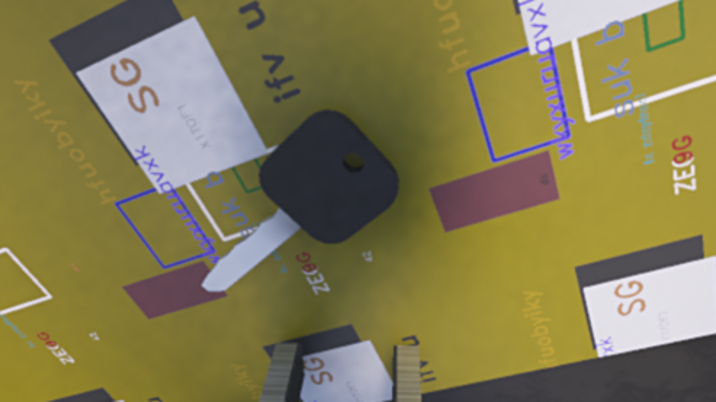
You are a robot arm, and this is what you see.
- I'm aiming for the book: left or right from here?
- right
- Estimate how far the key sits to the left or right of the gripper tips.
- 5 mm left
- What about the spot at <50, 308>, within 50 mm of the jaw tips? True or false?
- false
